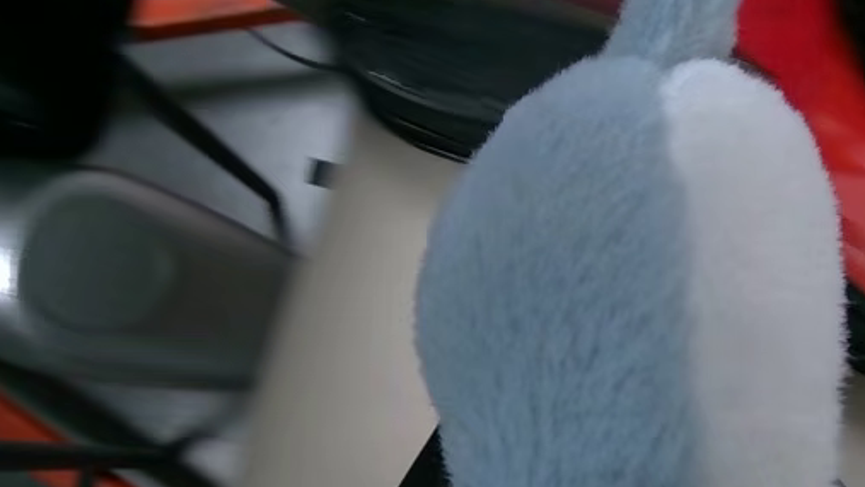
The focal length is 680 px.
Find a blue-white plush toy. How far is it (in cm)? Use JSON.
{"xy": [632, 282], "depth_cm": 5.5}
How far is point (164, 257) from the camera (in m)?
0.301
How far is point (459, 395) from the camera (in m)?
0.060
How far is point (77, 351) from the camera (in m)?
0.282
